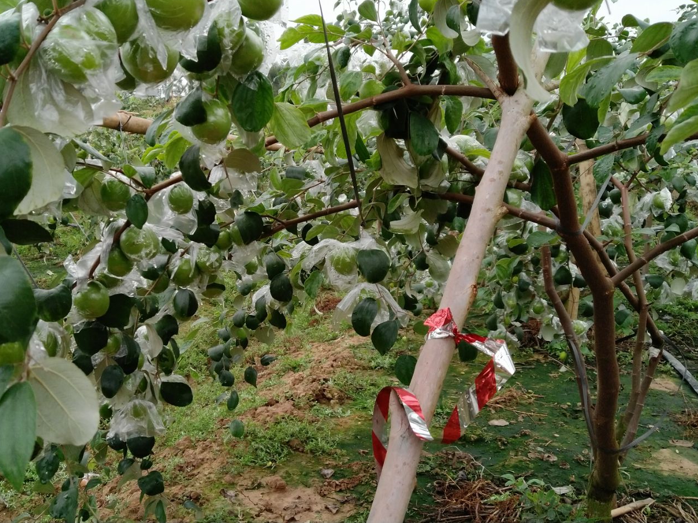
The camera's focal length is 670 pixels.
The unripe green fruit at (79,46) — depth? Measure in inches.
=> 21.1 inches
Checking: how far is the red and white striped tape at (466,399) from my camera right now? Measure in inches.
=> 33.6 inches
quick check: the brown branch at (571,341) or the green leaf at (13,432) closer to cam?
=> The green leaf
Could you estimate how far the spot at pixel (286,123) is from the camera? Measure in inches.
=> 34.5 inches
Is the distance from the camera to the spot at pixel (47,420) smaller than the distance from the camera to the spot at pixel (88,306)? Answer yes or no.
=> Yes
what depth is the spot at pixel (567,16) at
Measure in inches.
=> 19.6 inches
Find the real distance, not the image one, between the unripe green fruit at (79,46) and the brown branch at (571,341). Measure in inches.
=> 57.6 inches
